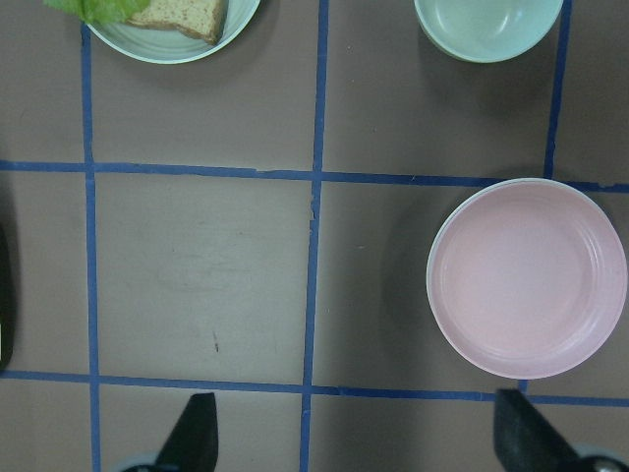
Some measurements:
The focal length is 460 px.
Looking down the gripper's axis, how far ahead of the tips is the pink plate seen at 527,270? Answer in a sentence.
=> The forward distance from the fingertips along the tool axis to the pink plate seen at 527,270 is 12.9 inches.
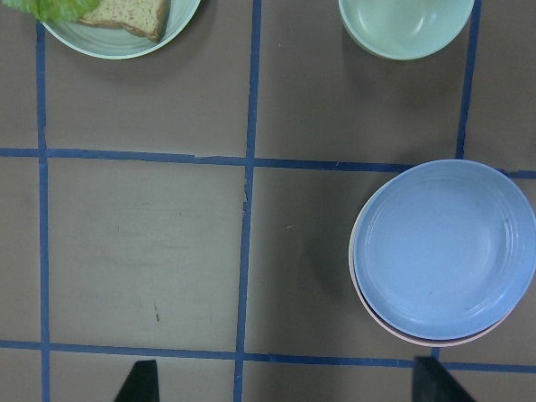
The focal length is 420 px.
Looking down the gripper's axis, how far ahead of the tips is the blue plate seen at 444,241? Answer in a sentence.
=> The forward distance from the fingertips along the tool axis to the blue plate seen at 444,241 is 13.1 inches.
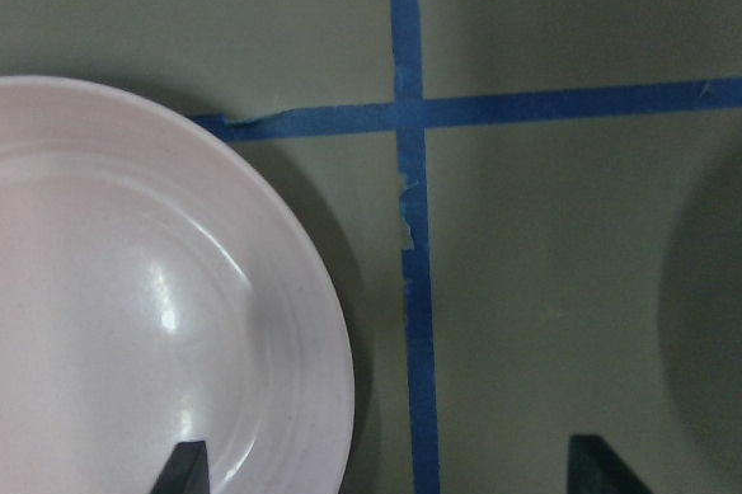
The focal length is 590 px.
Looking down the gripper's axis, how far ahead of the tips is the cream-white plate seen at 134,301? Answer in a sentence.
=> The forward distance from the fingertips along the tool axis to the cream-white plate seen at 134,301 is 2.2 inches.
